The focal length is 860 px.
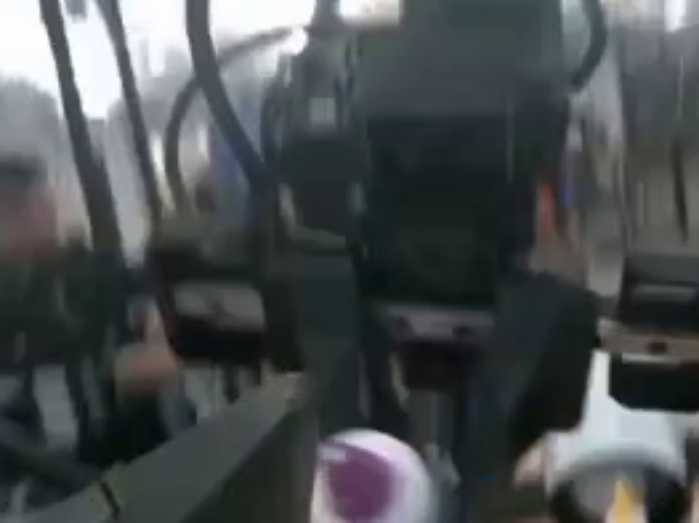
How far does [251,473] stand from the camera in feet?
0.264

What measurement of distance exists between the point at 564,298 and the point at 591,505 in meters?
0.437

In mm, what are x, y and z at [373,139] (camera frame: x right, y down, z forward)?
(8, -36, 256)

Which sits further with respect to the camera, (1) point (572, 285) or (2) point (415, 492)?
(1) point (572, 285)

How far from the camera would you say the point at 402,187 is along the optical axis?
0.267 meters

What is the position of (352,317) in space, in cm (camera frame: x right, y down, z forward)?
(0.2, 1.6, 25.3)

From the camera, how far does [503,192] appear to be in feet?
0.862

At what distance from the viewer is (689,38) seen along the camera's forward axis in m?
4.470

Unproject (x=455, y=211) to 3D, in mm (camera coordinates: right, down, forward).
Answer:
(34, -16, 268)

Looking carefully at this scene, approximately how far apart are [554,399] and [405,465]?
77 mm

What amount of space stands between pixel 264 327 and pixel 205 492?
21.9cm

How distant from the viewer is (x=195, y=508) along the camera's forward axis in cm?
7.1

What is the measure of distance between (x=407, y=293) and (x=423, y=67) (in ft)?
0.231

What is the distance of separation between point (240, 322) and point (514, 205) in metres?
0.099

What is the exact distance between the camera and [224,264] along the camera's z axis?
0.281m

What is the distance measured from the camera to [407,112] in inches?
9.75

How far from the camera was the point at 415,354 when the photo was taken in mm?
277

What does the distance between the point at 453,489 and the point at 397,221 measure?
0.091m

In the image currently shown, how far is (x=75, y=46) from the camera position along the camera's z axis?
309.1 centimetres
